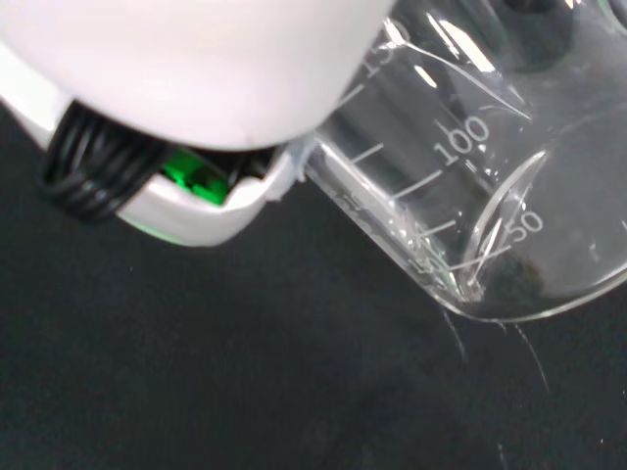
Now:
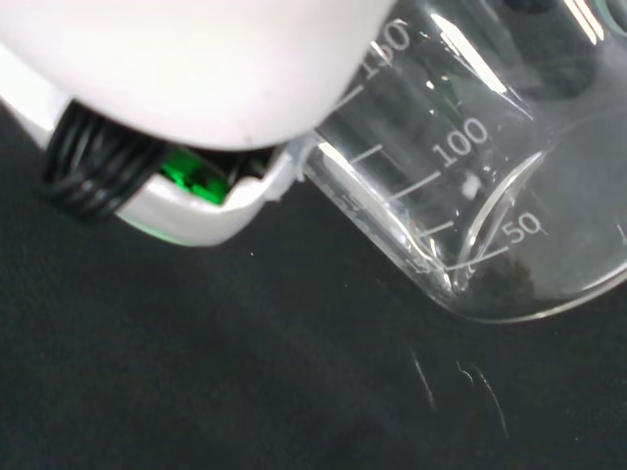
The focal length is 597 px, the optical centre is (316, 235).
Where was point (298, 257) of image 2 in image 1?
[307, 216]
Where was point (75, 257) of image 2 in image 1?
[69, 220]
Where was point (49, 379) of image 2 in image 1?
[45, 349]
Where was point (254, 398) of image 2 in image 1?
[266, 366]
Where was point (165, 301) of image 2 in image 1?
[166, 265]
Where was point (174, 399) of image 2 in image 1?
[180, 368]
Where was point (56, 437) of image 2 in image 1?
[54, 410]
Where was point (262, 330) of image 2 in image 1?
[271, 294]
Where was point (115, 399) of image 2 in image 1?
[116, 369]
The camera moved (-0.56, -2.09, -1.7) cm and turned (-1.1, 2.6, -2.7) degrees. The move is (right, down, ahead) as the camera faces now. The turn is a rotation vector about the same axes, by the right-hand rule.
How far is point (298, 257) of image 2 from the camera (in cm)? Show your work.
Match in image 1: (307, 216)
Lens distortion: small
Corrected for the turn = (307, 216) rotated by (1.1, -2.6, 2.7) degrees = (281, 203)
Disparity in y = 203 - 257 = -54 px
Pixels from centre = 203 - 235 = -32 px
Depth = (focal length * move down - pixels from centre * move ahead) / disparity = (597 * (-2.09) - (-32) * (-1.7)) / (-54) = (-1247.73 - 54.4) / (-54) = -1302.13 / (-54) = 24.1 cm
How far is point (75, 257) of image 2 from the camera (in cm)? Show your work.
Match in image 1: (69, 220)
Lens distortion: small
Corrected for the turn = (69, 220) rotated by (1.1, -2.6, 2.7) degrees = (38, 196)
Disparity in y = 196 - 257 = -61 px
Pixels from centre = 196 - 235 = -39 px
Depth = (focal length * move down - pixels from centre * move ahead) / disparity = (597 * (-2.09) - (-39) * (-1.7)) / (-61) = (-1247.73 - 66.3) / (-61) = -1314.03 / (-61) = 21.5 cm
